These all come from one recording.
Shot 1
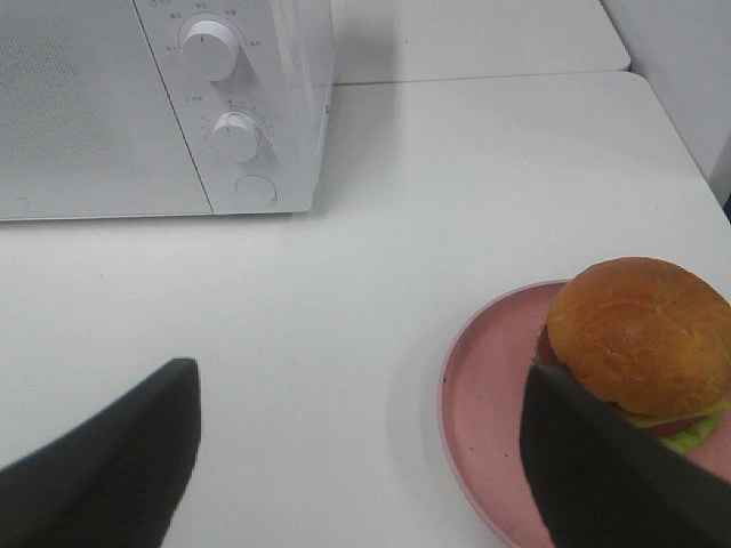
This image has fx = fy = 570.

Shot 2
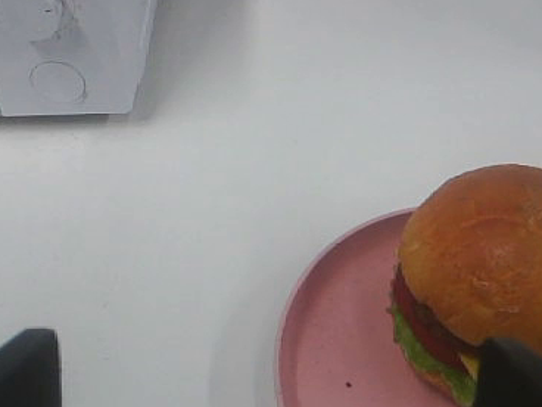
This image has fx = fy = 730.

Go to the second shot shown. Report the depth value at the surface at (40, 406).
10.8 centimeters
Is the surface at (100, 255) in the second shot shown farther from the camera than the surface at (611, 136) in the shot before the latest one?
no
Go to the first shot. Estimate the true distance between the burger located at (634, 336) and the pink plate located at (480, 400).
12.7 centimeters
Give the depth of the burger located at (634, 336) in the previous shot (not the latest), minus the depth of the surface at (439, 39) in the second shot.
-29.7 centimeters
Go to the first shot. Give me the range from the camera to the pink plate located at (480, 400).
39.0 centimeters
